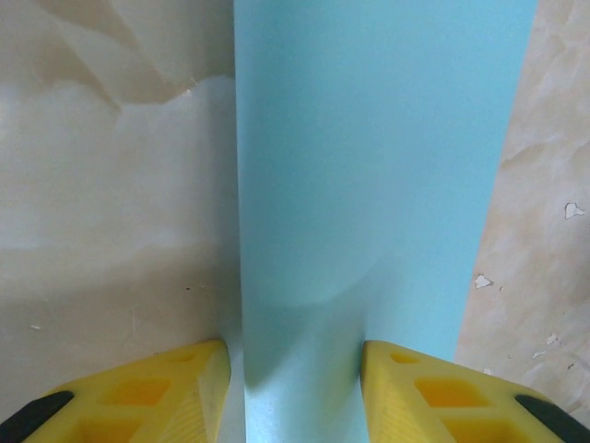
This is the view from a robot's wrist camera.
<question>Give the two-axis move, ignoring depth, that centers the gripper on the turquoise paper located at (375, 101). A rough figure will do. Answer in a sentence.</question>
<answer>In the plane perpendicular to the gripper's axis, the tool must move to align with the turquoise paper by 2 cm right and 6 cm up.</answer>
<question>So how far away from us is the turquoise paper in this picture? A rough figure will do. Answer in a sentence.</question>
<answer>The distance from the camera to the turquoise paper is 8 cm.</answer>
